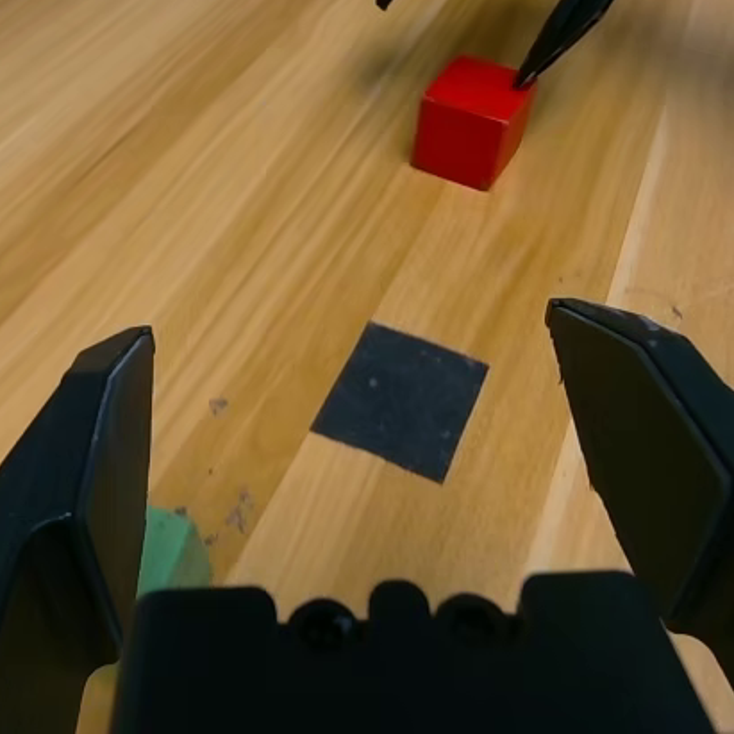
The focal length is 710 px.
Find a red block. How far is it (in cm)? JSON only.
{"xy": [474, 116], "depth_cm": 30.7}
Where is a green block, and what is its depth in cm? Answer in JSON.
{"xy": [177, 563], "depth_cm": 19.3}
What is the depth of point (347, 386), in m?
0.27
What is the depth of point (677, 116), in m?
0.35
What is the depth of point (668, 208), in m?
0.31
